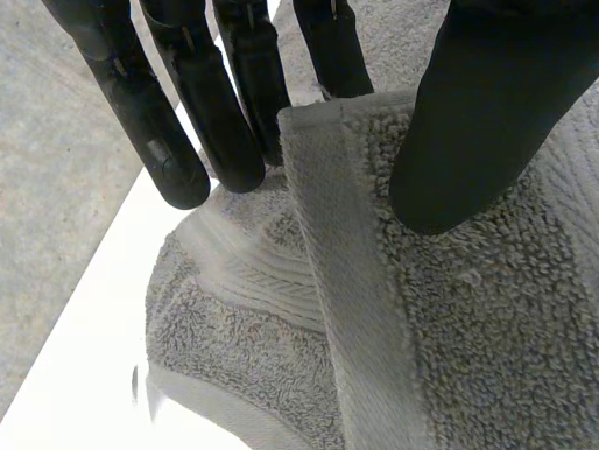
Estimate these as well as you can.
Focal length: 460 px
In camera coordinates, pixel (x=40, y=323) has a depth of 549 mm.
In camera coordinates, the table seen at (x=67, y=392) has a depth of 443 mm.
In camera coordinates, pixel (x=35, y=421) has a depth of 460 mm.
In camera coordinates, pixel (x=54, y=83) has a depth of 550 mm.
